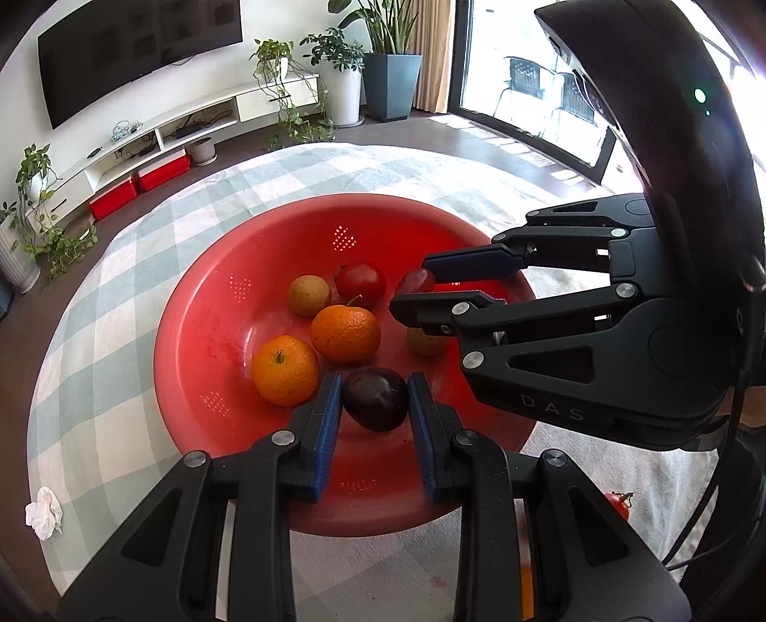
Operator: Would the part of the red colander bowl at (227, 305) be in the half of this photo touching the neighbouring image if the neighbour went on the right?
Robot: No
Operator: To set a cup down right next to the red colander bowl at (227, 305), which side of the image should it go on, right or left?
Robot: Left
